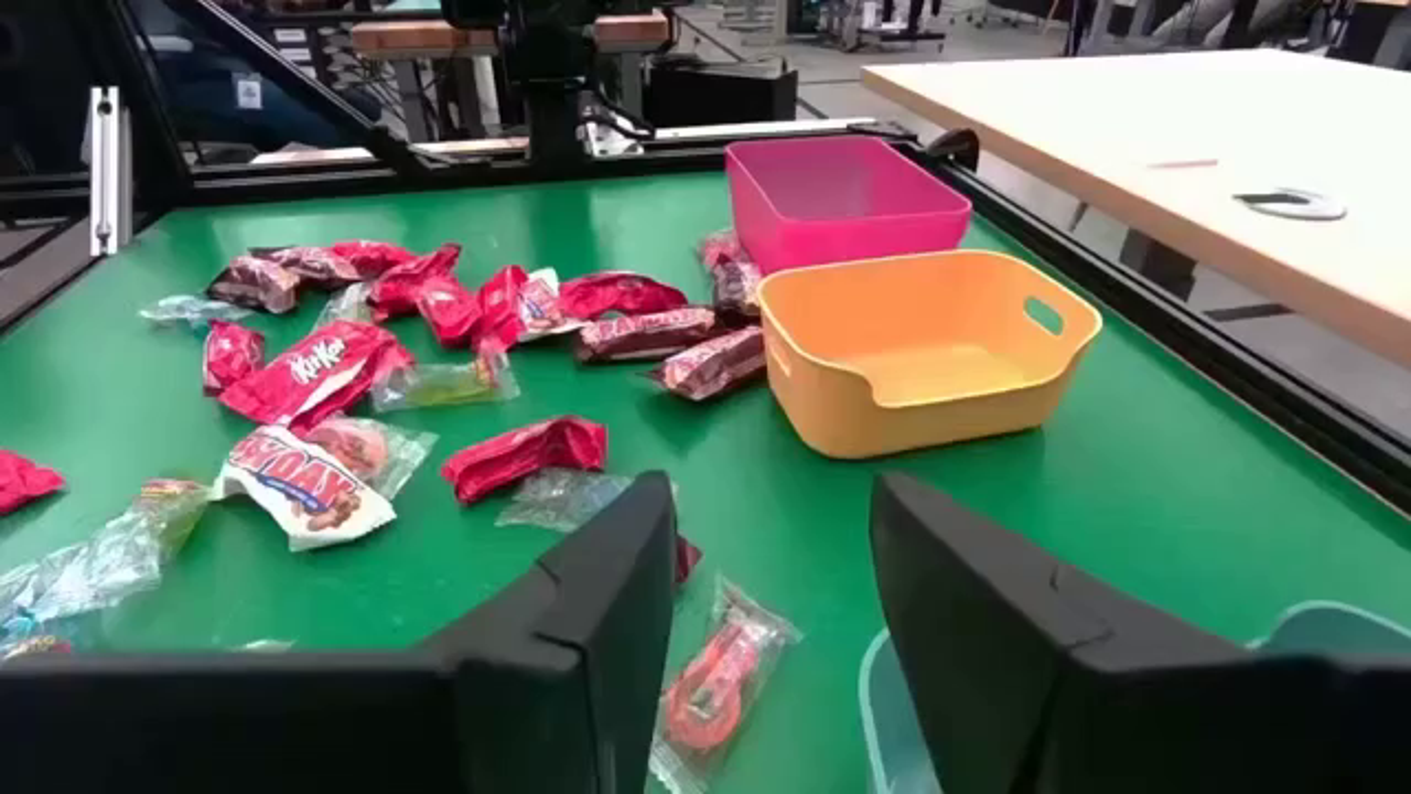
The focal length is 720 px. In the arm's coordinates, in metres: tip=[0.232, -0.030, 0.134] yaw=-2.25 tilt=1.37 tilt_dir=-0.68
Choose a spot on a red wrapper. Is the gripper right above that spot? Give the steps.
Red wrapper: at (561, 442)
Where the gripper would land: below the picture
Gap right in the picture ~ -0.077 m
Gap up in the picture ~ 0.189 m
Picture right, in the arm's axes = (cos(yaw), sin(yaw)) = (cos(-2.25), sin(-2.25)) = (-0.628, -0.778)
Picture up, in the arm's axes = (-sin(yaw), cos(yaw)) = (0.778, -0.628)
Move = gap right * picture right + gap up * picture up = -0.077 * (-0.628, -0.778) + 0.189 * (0.778, -0.628) = (0.195, -0.059) m
Goal = tip + move = (0.232, -0.030) + (0.195, -0.059) = (0.427, -0.089) m
Length of the move = sqrt(0.195**2 + (-0.059)**2) = 0.204 m
Lined up (within 0.02 m)? 0.204 >= 0.02, so no
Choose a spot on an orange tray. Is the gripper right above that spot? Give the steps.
Orange tray: at (929, 342)
Where the gripper would land: below the picture
Gap right in the picture ~ 0.123 m
Gap up in the picture ~ 0.289 m
Picture right, in the arm's axes = (cos(yaw), sin(yaw)) = (cos(-2.25), sin(-2.25)) = (-0.628, -0.778)
Picture up, in the arm's axes = (-sin(yaw), cos(yaw)) = (0.778, -0.628)
Move = gap right * picture right + gap up * picture up = 0.123 * (-0.628, -0.778) + 0.289 * (0.778, -0.628) = (0.148, -0.277) m
Goal = tip + move = (0.232, -0.030) + (0.148, -0.277) = (0.380, -0.307) m
Length of the move = sqrt(0.148**2 + (-0.277)**2) = 0.314 m
Lined up (within 0.02 m)? 0.314 >= 0.02, so no
